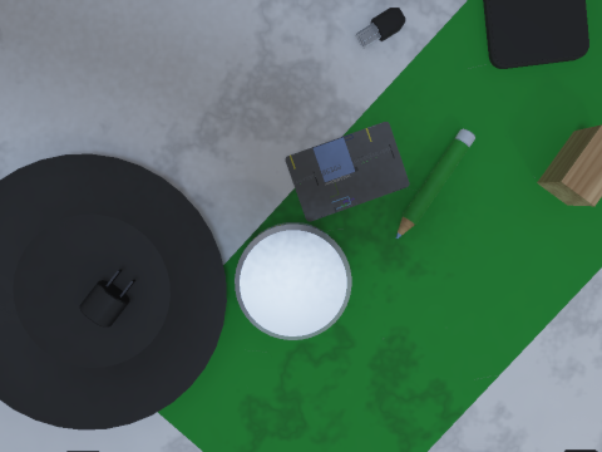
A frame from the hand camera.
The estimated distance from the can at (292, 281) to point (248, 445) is fifteen centimetres.
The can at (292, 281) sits thirty-five centimetres from the camera.
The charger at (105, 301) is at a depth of thirty-six centimetres.
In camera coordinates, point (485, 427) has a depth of thirty-nine centimetres.
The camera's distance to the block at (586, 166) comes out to thirty-five centimetres.
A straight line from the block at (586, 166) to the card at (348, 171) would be seventeen centimetres long.
